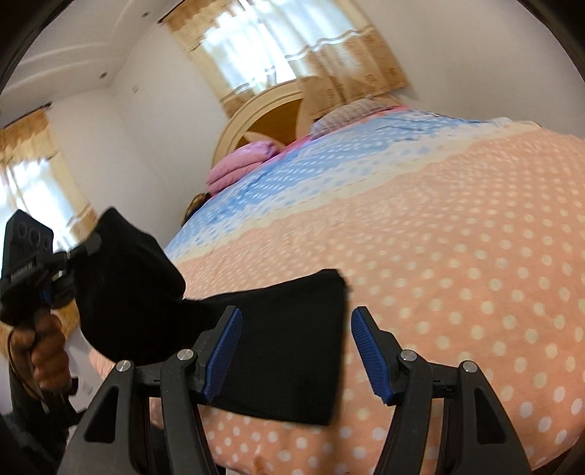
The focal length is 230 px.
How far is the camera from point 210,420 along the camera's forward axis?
0.588 feet

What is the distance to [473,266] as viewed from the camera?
5.10 inches

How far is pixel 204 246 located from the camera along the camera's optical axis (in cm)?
66.8

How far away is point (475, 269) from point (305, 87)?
1.84m

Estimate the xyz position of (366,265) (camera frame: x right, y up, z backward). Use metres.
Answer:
(0.071, -0.013, -0.214)

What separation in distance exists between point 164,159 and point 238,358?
8.506ft

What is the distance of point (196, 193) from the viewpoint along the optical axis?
2.25 m

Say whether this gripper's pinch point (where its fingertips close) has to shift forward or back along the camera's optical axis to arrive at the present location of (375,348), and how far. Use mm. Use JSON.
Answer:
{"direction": "back", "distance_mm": 46}

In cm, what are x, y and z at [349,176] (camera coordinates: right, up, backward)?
(12.9, 17.6, -49.7)

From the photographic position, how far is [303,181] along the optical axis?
0.65 m

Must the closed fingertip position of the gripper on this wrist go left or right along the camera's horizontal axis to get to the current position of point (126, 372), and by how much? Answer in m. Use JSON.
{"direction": "left", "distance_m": 0.063}

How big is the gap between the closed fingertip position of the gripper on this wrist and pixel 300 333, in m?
0.07

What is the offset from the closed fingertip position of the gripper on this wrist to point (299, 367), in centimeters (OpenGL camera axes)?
(0.2, -5.9, -3.7)

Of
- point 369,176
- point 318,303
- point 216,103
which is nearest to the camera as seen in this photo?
point 318,303

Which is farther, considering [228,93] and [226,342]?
[228,93]

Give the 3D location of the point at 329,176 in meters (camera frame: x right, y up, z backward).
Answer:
(0.092, 0.200, -0.571)

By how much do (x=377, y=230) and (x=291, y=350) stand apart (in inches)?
6.47

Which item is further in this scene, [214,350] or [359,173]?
[359,173]

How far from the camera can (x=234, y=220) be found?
711mm

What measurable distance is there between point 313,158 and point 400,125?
1.254ft

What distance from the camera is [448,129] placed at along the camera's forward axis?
40.1cm

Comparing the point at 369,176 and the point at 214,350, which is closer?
the point at 214,350

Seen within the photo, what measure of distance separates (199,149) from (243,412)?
91.67 inches

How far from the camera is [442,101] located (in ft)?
4.21

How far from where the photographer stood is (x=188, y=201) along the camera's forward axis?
233.0cm

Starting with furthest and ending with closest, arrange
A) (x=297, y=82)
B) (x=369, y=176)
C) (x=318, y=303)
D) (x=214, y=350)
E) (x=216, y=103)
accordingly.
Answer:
(x=216, y=103) > (x=297, y=82) > (x=369, y=176) > (x=318, y=303) > (x=214, y=350)

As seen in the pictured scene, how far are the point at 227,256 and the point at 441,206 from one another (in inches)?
16.46
